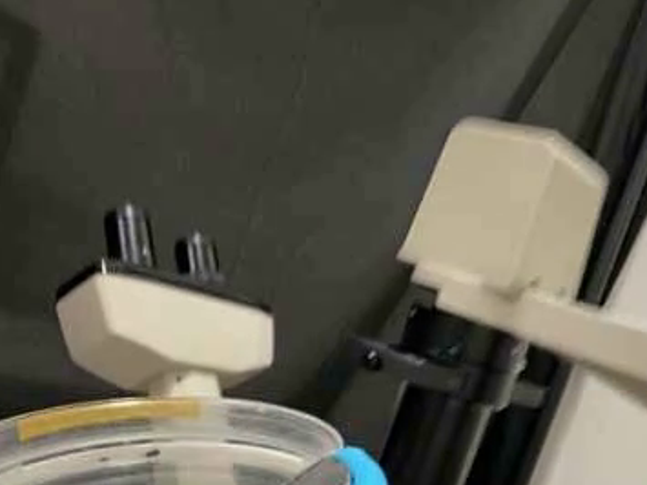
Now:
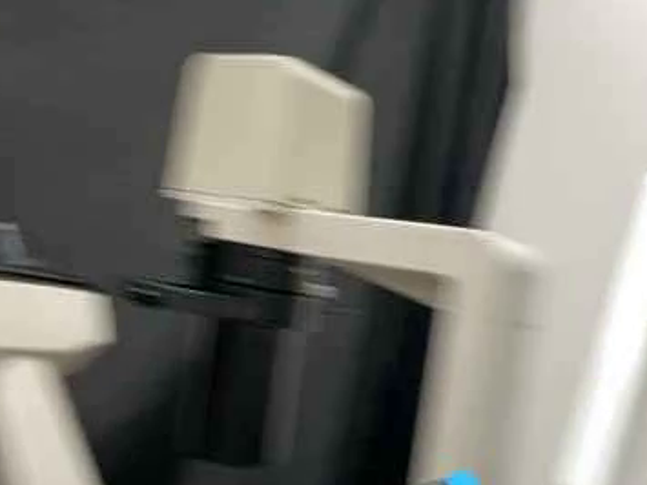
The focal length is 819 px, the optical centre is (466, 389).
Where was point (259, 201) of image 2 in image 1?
[497, 278]
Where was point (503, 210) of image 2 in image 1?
[643, 273]
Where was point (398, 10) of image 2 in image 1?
[573, 63]
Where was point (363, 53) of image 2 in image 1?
[533, 101]
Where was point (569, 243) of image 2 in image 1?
out of view
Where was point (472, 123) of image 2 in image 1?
[625, 182]
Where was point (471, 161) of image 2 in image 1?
[617, 219]
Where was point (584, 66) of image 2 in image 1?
out of view
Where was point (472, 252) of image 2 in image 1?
out of view
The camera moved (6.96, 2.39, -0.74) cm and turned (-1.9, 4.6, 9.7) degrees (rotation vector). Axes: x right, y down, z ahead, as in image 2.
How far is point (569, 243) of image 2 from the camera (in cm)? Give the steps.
In image 1: out of view, so can't triangulate
Depth by eye ≈ 115.8 cm
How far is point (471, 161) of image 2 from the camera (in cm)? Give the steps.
In image 1: (617, 219)
Lens distortion: small
With the camera's turn undone = (617, 219) rotated by (1.9, -4.6, -9.7) degrees = (518, 175)
Disparity in x = 518 - 471 = 47 px
Pixels from centre = 518 - 466 = 52 px
Depth = (focal length × move right - pixels from centre × move ahead) / disparity = (819 × 6.96 - 52 × (-0.74)) / 47 = (5700.24 - (-38.48)) / 47 = 5738.72 / 47 = 122.1 cm
